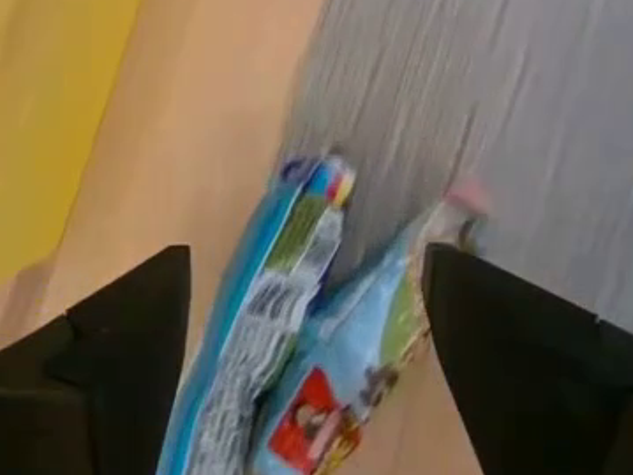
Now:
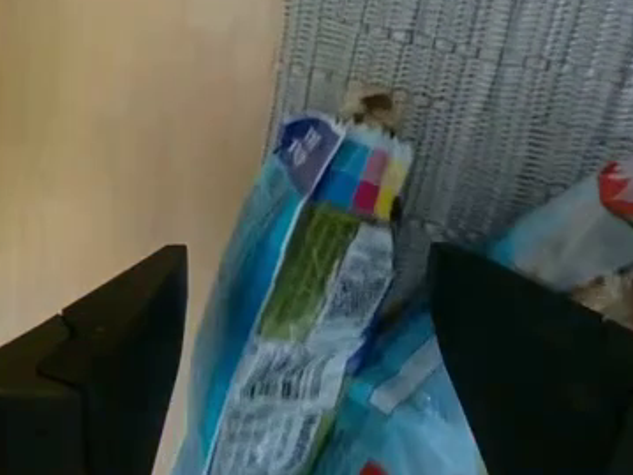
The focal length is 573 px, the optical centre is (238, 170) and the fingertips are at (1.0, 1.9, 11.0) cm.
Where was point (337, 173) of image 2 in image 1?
[319, 177]
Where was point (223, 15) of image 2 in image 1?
[258, 97]
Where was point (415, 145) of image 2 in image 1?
[356, 174]
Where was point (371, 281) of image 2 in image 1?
[329, 240]
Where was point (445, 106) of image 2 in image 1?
[373, 158]
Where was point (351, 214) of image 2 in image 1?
[324, 199]
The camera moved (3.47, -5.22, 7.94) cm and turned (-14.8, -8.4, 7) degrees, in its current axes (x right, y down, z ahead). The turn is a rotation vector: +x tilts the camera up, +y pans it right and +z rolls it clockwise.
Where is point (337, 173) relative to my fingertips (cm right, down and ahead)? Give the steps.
Same point in image 1: (319, 177)
Lens distortion: small
With the camera's turn undone = (319, 177) rotated by (14.8, 8.4, -7) degrees = (403, 8)
Shift in y = 8 - 173 = -165 px
Pixels from centre = 8 - 170 = -162 px
Depth = (focal length · move down - pixels from centre · move ahead) / shift = (573 · (-5.22) - (-162) · 7.94) / (-165) = (-2991.06 - (-1286.28)) / (-165) = -1704.78 / (-165) = 10.3 cm
Right of the camera = (x - centre x) · depth / focal length = (337 - 238) · 10.3 / 573 = 1.8 cm
Down from the camera = (y - centre y) · depth / focal length = (173 - 170) · 10.3 / 573 = 0.1 cm
Offset = (right, down, depth) - fingertips = (1.8, 0.1, 10.3) - (1.0, 1.9, 11.0) = (0.8, -1.8, -0.7) cm
Between the fingers? no
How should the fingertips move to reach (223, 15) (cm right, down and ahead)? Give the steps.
Same point in image 1: (258, 97)
Lens distortion: small
With the camera's turn undone = (258, 97) rotated by (14.8, 8.4, -7) degrees = (328, -72)
Shift in x = 328 - 223 = 105 px
Pixels from centre = 328 - 238 = 90 px
Depth = (focal length · move right - pixels from centre · move ahead) / shift = (573 · 3.47 - 90 · 7.94) / 105 = (1988.31 - 714.6) / 105 = 1273.71 / 105 = 12.1 cm
Right of the camera = (x - centre x) · depth / focal length = (223 - 238) · 12.1 / 573 = -0.3 cm
Down from the camera = (y - centre y) · depth / focal length = (15 - 170) · 12.1 / 573 = -3.3 cm
Offset = (right, down, depth) - fingertips = (-0.3, -3.3, 12.1) - (1.0, 1.9, 11.0) = (-1.3, -5.2, 1.1) cm
Between the fingers? no
